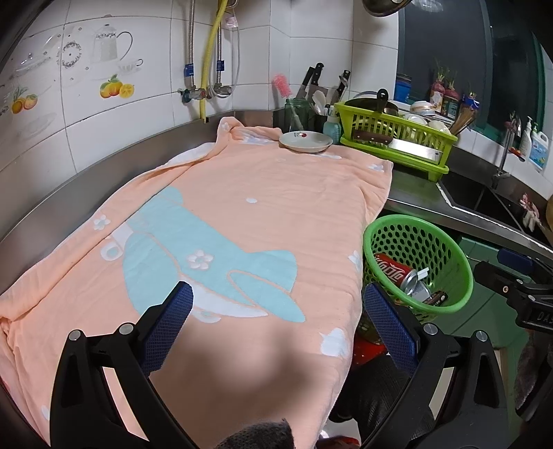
The camera is separated from the shallow white dish at column 306, row 141 by 29 inches.
The real-world distance between the shallow white dish at column 306, row 141 and the lime-green dish rack at column 397, row 138 is approximately 13 inches.
The surface at column 390, row 135 has a depth from the camera of 22 inches.
Relative to the camera, the surface at column 298, row 164 is deeper than the surface at column 103, row 300 by 14 inches.
In the real scene, the surface at column 177, row 343 and the surface at column 171, row 225 are separated by 9 inches, point to point.
Out of the lime-green dish rack at column 397, row 138 and the surface at column 171, row 225, the one further from the camera is the lime-green dish rack at column 397, row 138.
